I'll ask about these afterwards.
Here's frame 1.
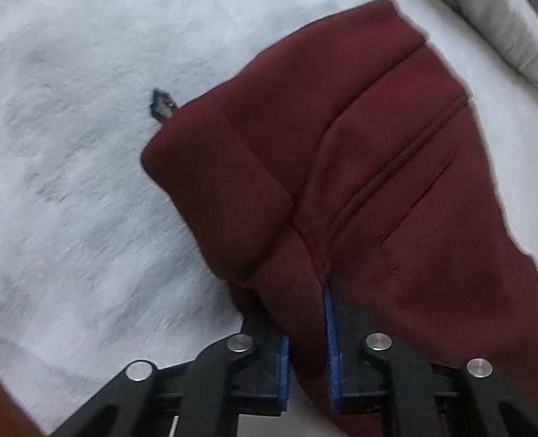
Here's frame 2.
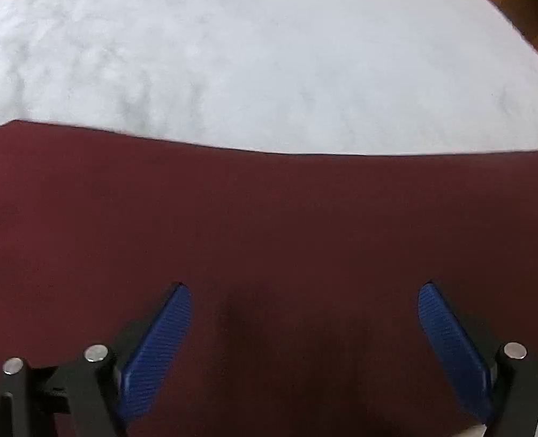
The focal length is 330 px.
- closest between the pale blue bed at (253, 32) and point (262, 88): point (262, 88)
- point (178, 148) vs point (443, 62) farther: point (443, 62)
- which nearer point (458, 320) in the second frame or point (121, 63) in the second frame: point (458, 320) in the second frame
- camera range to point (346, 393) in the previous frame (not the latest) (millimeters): 66
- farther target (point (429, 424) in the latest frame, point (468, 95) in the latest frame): point (468, 95) in the latest frame
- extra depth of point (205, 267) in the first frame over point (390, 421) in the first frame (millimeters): 74
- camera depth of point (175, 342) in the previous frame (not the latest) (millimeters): 117
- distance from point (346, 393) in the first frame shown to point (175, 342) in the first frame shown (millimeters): 74
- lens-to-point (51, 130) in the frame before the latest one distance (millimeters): 111
